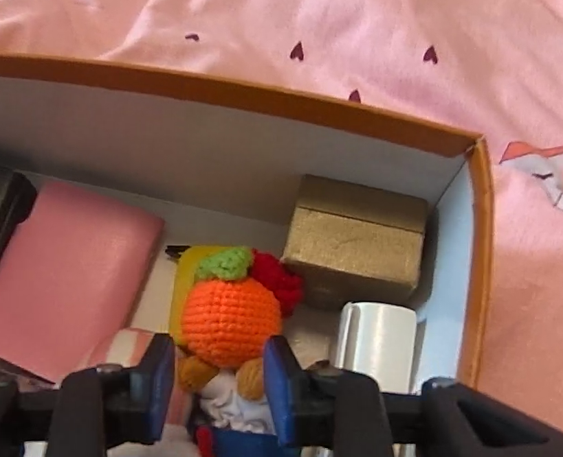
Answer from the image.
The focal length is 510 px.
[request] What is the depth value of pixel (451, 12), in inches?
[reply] I'd say 13.6 in.
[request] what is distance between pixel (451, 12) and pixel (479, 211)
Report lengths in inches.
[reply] I'd say 9.5 in.
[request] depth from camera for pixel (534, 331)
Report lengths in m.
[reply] Estimated at 0.208 m.
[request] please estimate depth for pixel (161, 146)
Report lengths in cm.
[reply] It's 23.0 cm away.
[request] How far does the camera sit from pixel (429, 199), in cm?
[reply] Looks like 22.4 cm.
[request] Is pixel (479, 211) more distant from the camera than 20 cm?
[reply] No
